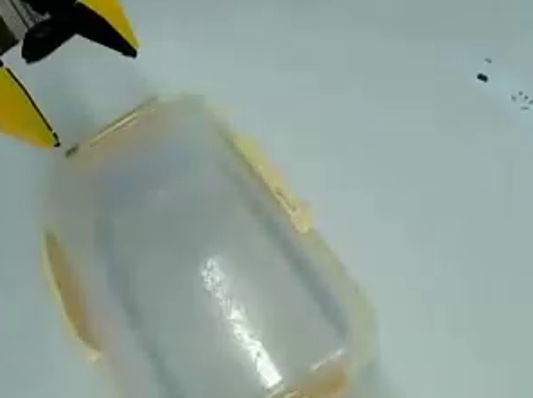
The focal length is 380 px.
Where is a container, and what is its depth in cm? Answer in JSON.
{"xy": [200, 285], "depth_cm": 23.2}
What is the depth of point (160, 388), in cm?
21.0
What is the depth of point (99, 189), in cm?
28.2
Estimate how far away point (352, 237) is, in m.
0.226
